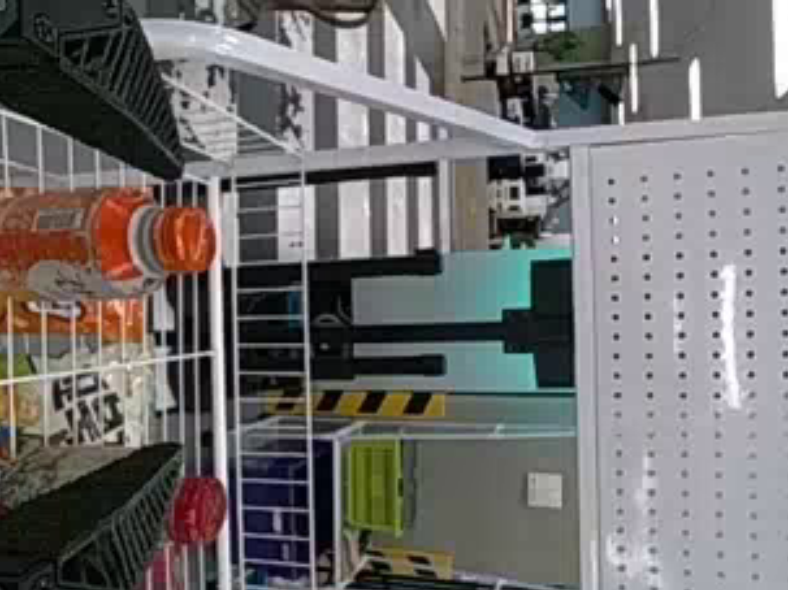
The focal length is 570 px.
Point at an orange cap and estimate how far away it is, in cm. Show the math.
Location: (185, 243)
Edges: (185, 209), (185, 271)
Span in the image = 271 - 209 = 62 px
Real span ≈ 3.4 cm
Depth = focal length · real span / span in the image = 570 · 3.4 / 62 = 31.3 cm
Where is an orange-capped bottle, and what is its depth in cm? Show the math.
Location: (76, 245)
Edges: (97, 191), (97, 297)
Span in the image = 297 - 191 = 106 px
Real span ≈ 5.9 cm
Depth = focal length · real span / span in the image = 570 · 5.9 / 106 = 31.7 cm
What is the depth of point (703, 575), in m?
0.447
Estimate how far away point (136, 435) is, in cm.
57.9
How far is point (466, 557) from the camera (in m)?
2.123
